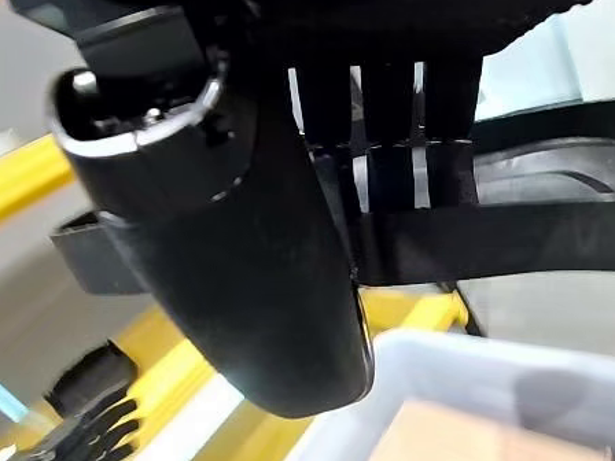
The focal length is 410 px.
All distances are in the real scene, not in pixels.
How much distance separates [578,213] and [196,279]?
7.8 centimetres

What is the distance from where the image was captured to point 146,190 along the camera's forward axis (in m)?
0.058

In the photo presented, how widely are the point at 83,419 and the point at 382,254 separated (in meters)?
0.434

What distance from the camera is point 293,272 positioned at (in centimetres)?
7.0

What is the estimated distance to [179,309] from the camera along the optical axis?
72mm

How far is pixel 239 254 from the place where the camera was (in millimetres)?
65

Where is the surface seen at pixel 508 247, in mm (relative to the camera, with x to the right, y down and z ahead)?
(46, 4, 91)

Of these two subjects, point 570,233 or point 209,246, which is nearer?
point 209,246

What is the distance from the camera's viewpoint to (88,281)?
0.564 feet

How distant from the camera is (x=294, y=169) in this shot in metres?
0.065

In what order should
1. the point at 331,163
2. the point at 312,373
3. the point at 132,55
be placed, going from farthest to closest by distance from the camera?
the point at 331,163
the point at 312,373
the point at 132,55

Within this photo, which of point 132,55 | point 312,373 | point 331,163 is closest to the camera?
point 132,55

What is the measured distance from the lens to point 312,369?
8.3 centimetres

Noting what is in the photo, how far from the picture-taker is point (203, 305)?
7.0cm

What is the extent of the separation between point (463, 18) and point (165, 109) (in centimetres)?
4.4

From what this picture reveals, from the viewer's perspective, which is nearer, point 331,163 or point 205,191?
point 205,191

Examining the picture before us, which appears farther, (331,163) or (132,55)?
(331,163)

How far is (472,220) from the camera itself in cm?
9.1

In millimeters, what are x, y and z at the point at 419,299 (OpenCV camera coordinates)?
(296, 183, 1088)

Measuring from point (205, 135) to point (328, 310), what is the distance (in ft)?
0.131

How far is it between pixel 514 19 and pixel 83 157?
0.062 m

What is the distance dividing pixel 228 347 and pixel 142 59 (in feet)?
0.159

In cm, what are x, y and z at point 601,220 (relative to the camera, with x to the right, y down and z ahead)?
(6.3, -0.2, 8.4)
